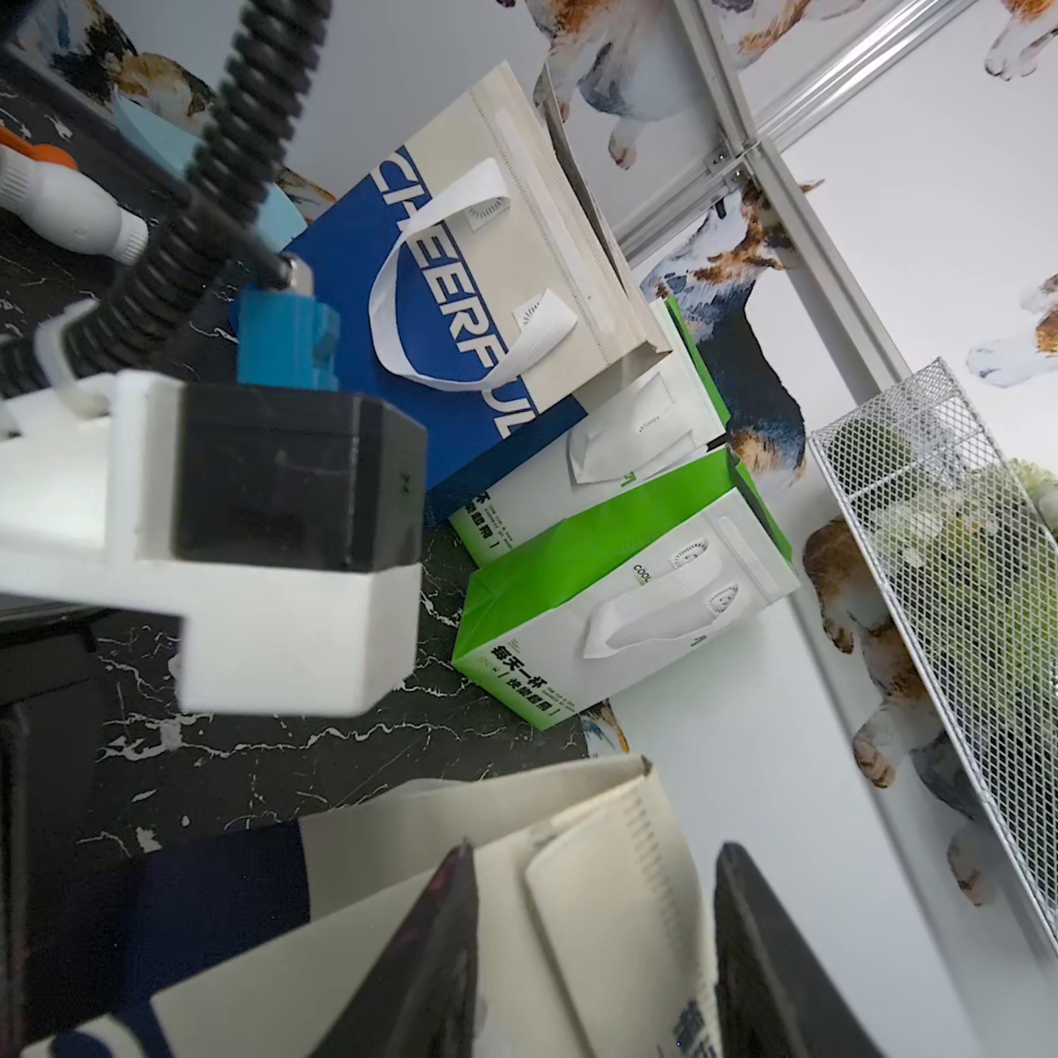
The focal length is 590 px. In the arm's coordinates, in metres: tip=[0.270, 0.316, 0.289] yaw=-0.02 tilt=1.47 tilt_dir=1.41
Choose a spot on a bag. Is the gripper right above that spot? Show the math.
Bag: at (644, 575)
Going straight down, the gripper lands at: (603, 874)
Offset right in the picture ≈ 0.162 m
Offset up in the picture ≈ 0.280 m
Picture right, in the arm's axes = (cos(yaw), sin(yaw)) = (cos(-0.02), sin(-0.02)) = (1.000, -0.020)
Picture up, in the arm's axes = (-sin(yaw), cos(yaw)) = (0.020, 1.000)
Move = offset right × picture right + offset up × picture up = 0.162 × (1.000, -0.020) + 0.280 × (0.020, 1.000) = (0.168, 0.277) m
Goal = tip + move = (0.270, 0.316) + (0.168, 0.277) = (0.438, 0.593) m
Length of the move = √(0.168² + 0.277²) = 0.324 m
Lined up (within 0.02 m)? 0.324 ≥ 0.02, so no
